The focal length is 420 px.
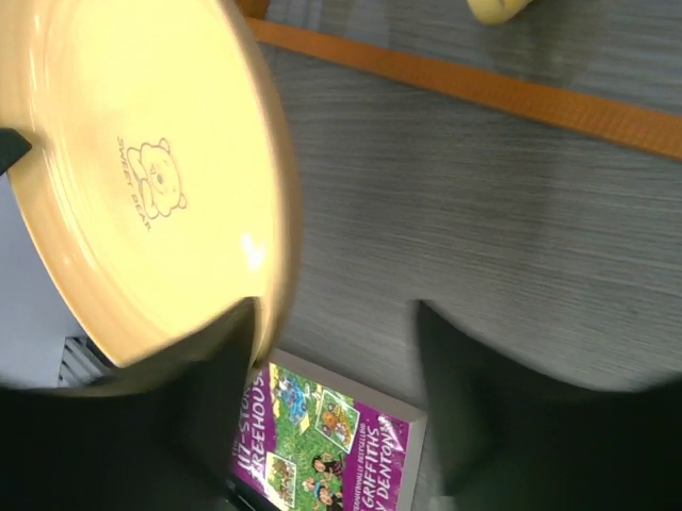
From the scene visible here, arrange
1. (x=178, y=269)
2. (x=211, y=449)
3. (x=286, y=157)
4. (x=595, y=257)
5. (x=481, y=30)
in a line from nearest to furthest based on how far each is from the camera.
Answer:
(x=211, y=449) < (x=286, y=157) < (x=178, y=269) < (x=595, y=257) < (x=481, y=30)

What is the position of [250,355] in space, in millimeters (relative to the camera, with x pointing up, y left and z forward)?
(-30, 28, 125)

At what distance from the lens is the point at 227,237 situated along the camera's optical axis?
0.531 feet

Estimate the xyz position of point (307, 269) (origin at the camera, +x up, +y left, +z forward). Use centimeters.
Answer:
(-1.4, 3.3, 39.7)

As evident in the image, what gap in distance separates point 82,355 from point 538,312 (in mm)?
729

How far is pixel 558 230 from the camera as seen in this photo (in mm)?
264

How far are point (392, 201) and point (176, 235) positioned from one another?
0.654 feet

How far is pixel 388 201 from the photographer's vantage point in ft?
1.136

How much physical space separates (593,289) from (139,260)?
257 mm

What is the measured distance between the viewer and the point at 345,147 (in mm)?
378

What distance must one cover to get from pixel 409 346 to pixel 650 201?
0.601 feet

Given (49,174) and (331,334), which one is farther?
(331,334)

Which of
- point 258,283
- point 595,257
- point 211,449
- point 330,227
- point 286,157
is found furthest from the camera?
point 330,227

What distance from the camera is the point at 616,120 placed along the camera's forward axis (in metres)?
0.229

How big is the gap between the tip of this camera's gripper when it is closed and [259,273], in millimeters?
30

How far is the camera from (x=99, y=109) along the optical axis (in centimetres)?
19.1

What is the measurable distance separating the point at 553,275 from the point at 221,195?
21.3 centimetres

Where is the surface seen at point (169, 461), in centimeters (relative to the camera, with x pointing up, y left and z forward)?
(-3.5, 2.9, 6.9)

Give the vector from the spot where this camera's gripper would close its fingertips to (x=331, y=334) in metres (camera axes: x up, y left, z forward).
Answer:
(-0.053, 0.007, 0.224)

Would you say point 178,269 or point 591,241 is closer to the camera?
point 178,269

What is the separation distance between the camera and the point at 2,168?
20.8 cm

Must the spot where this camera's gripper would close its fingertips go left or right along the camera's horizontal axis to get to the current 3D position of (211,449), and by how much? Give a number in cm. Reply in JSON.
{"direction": "left", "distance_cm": 2.5}

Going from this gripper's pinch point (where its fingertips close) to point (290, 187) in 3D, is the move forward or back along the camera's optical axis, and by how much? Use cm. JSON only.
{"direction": "back", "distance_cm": 3.8}

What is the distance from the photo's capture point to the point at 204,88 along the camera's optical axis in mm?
143

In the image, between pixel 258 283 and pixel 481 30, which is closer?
pixel 258 283

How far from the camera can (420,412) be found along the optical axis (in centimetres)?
30.8

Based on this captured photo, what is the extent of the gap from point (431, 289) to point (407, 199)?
7.4cm
